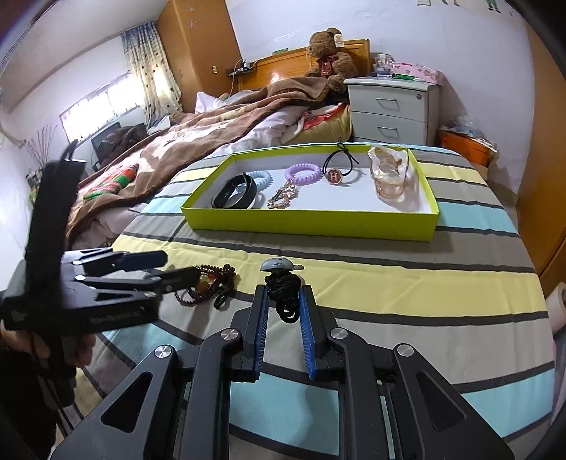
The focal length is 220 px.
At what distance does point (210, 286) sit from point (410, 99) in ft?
3.176

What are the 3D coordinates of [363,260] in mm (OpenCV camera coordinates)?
(70, 20, 176)

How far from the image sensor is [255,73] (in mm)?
1611

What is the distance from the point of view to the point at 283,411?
0.104 meters

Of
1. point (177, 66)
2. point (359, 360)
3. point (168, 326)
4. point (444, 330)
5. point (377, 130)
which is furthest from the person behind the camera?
point (177, 66)

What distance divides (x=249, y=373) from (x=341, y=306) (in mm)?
105

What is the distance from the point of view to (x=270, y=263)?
0.426 feet

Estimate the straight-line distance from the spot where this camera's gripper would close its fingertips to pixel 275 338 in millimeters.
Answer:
39

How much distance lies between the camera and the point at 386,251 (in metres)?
0.177

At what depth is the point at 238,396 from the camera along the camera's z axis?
0.379ft

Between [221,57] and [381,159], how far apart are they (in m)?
2.313

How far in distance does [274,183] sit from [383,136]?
0.846 m

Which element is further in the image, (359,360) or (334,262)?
(334,262)

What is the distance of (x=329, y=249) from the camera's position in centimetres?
19.4

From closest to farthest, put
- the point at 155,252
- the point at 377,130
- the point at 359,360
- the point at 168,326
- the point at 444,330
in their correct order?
1. the point at 359,360
2. the point at 444,330
3. the point at 168,326
4. the point at 155,252
5. the point at 377,130

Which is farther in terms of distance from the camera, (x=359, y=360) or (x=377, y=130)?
(x=377, y=130)

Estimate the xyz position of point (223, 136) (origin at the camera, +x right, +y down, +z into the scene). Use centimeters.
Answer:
(-23.9, -41.8, 81.2)

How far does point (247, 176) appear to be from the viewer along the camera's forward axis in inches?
10.69

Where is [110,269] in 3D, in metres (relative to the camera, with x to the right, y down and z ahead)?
(-0.168, 0.031, 0.165)

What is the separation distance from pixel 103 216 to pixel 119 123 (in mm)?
2305

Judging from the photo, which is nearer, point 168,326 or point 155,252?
point 168,326

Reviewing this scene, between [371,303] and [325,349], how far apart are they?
0.299 ft

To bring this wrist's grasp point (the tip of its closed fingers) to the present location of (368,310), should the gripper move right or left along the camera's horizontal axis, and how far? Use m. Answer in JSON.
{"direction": "right", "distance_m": 0.062}

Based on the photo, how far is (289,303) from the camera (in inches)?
4.70

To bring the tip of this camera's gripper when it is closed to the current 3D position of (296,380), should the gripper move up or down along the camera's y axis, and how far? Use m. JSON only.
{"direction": "down", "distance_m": 0.055}

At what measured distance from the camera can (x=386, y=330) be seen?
12.8cm

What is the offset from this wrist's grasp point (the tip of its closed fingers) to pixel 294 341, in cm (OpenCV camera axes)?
(0.8, 3.5, 1.0)
